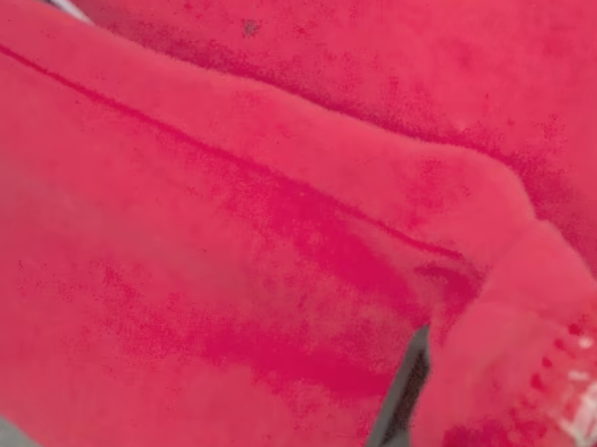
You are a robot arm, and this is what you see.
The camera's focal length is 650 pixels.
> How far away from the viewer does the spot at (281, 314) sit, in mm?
It's roughly 152 mm from the lens.
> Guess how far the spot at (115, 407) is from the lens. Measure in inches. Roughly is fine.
Its depth is about 7 in.
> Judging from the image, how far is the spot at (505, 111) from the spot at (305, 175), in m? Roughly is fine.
Best guess: 0.05 m.
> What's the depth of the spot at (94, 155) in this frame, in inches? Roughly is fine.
Roughly 7 in from the viewpoint.
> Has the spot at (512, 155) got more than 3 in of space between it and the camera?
yes
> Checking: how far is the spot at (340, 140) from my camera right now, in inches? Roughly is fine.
The spot at (340, 140) sits about 6 in away.
